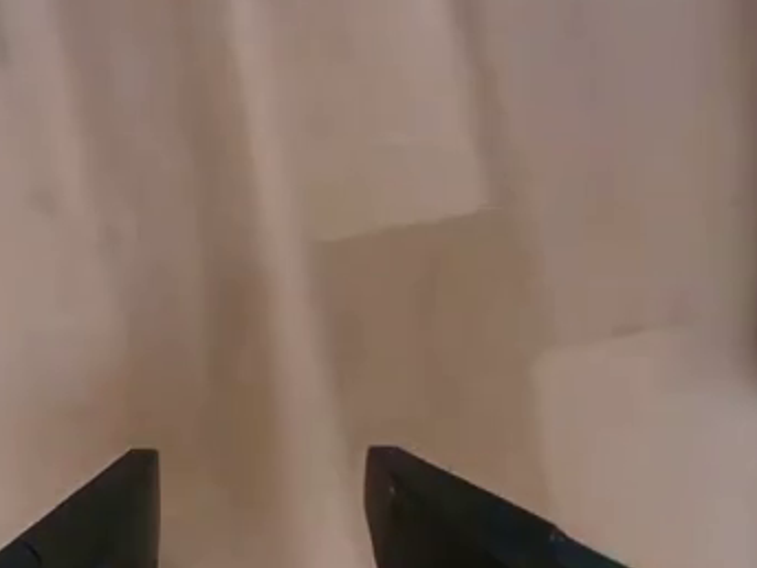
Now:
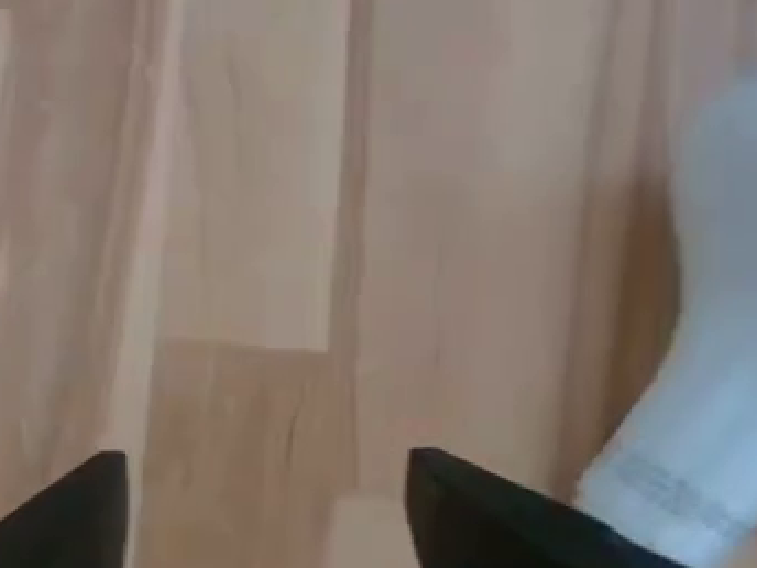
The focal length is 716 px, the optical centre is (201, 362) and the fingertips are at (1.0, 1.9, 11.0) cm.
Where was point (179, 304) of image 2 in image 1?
[318, 200]
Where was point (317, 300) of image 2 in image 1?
[466, 156]
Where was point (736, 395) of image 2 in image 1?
out of view
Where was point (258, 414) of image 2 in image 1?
[433, 282]
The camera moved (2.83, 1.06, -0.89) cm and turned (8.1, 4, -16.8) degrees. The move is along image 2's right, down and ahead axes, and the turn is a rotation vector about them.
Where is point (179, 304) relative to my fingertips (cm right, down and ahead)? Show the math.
Same point in image 1: (318, 200)
Lens distortion: small
With the camera's turn undone = (318, 200) rotated by (-8.1, -4, 16.8) degrees = (292, 336)
Shift in x = 292 - 179 = 113 px
Pixels from centre = 292 - 201 = 91 px
Depth = (focal length * move right - pixels from centre * move ahead) / shift = (716 * 2.83 - 91 * (-0.89)) / 113 = (2026.28 - (-80.99)) / 113 = 2107.27 / 113 = 18.6 cm
Right of the camera = (x - centre x) * depth / focal length = (179 - 201) * 18.6 / 716 = -0.6 cm
Down from the camera = (y - centre y) * depth / focal length = (304 - 362) * 18.6 / 716 = -1.5 cm
From the fingertips = (right, down, depth) - fingertips = (-0.6, -1.5, 18.6) - (1.0, 1.9, 11.0) = (-1.6, -3.4, 7.6) cm
Between the fingers? no
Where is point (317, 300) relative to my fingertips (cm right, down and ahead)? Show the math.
Same point in image 1: (466, 156)
Lens distortion: small
With the camera's turn undone = (466, 156) rotated by (-8.1, -4, 16.8) degrees = (437, 338)
Shift in x = 437 - 317 = 120 px
Pixels from centre = 437 - 201 = 236 px
Depth = (focal length * move right - pixels from centre * move ahead) / shift = (716 * 2.83 - 236 * (-0.89)) / 120 = (2026.28 - (-210.04)) / 120 = 2236.32 / 120 = 18.6 cm
Right of the camera = (x - centre x) * depth / focal length = (317 - 201) * 18.6 / 716 = 3.0 cm
Down from the camera = (y - centre y) * depth / focal length = (300 - 362) * 18.6 / 716 = -1.6 cm
From the fingertips = (right, down, depth) - fingertips = (3.0, -1.6, 18.6) - (1.0, 1.9, 11.0) = (2.0, -3.5, 7.6) cm
Between the fingers? no
